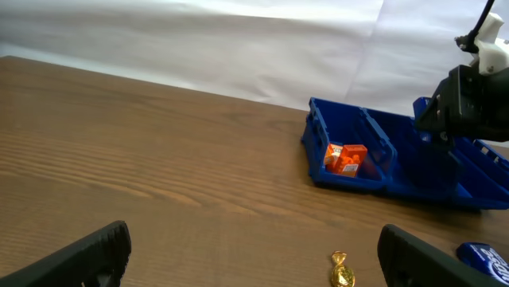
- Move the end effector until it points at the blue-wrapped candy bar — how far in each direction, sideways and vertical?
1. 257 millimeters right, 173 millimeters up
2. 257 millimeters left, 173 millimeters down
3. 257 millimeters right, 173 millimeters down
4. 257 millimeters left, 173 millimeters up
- 3
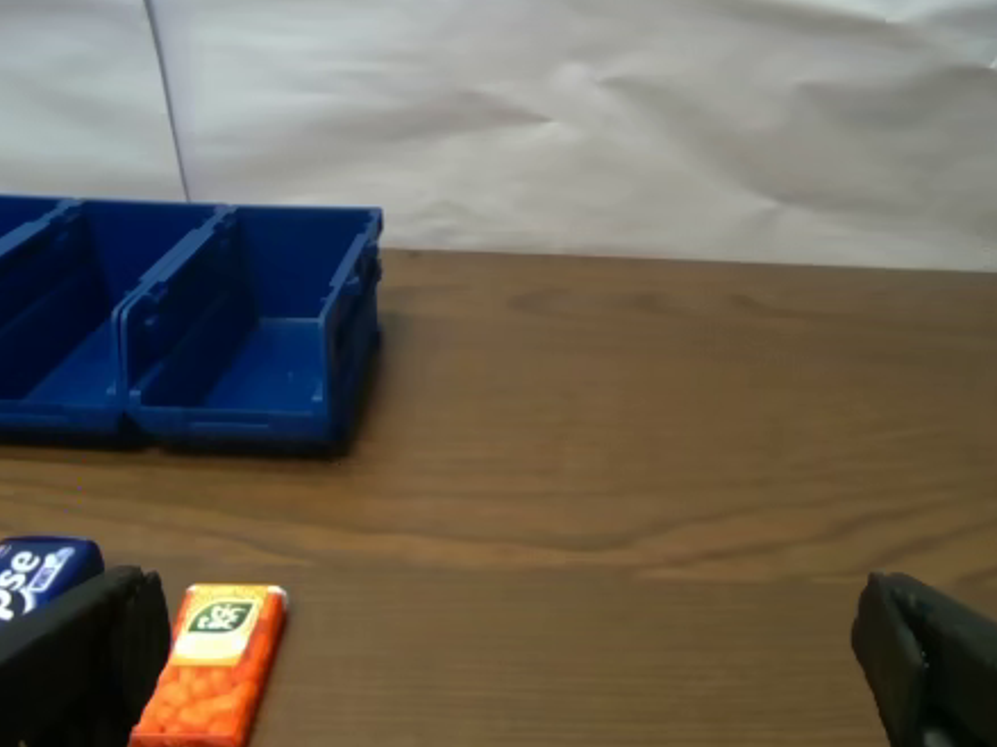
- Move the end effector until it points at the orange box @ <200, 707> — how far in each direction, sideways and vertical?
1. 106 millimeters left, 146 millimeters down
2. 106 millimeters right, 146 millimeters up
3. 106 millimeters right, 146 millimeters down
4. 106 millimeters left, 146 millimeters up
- 1
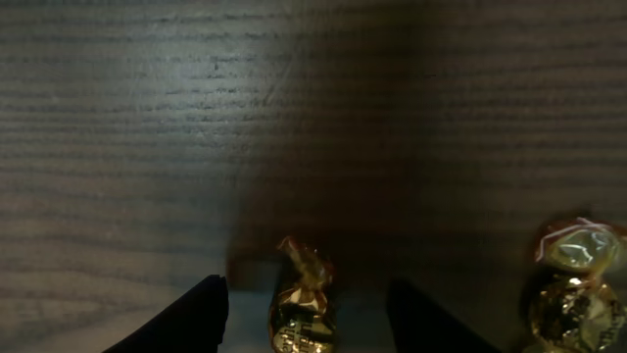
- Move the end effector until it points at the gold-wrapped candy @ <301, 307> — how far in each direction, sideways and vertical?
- 3 millimeters left, 3 millimeters down
